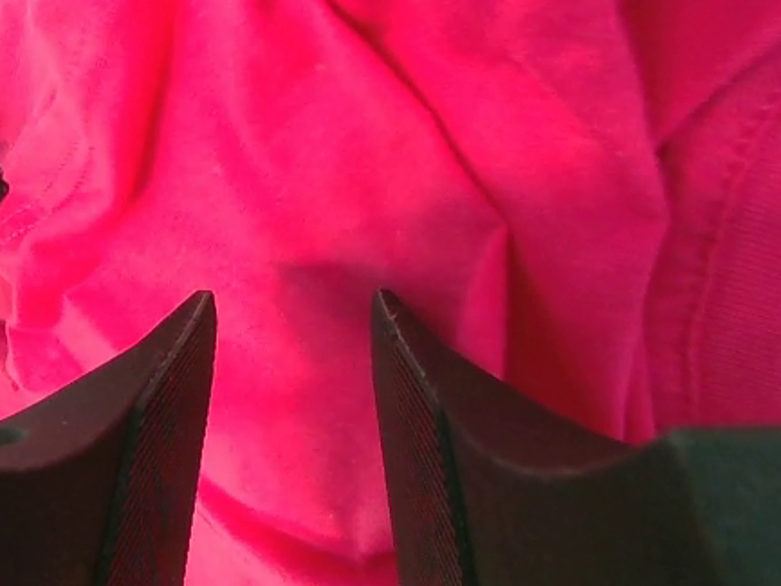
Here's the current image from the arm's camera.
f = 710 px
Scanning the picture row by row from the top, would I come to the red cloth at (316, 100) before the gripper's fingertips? yes
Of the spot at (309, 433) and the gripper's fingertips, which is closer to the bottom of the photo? the spot at (309, 433)
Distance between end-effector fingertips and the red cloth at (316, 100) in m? 0.04 metres
